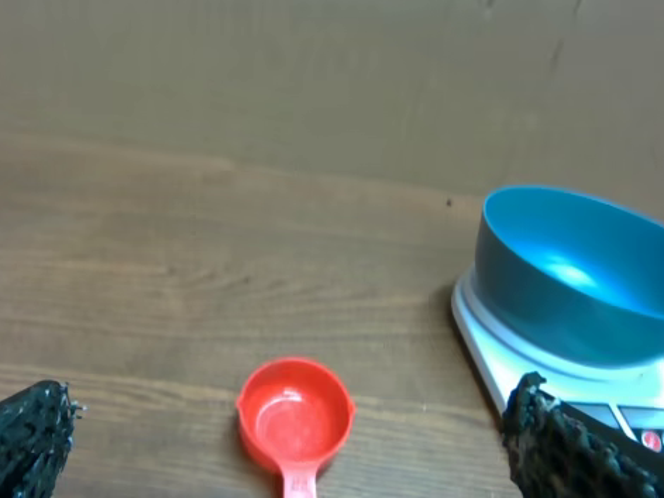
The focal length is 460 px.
> In a left-right mirrored copy of this photo, which side shows the scale at [642, 399], right or left?
left
> Swinging the camera right or left: which one points it more away from the scale at [642, 399]?
left
> Would turning the camera left swing it toward or away from the blue bowl at [589, 249]?
away from
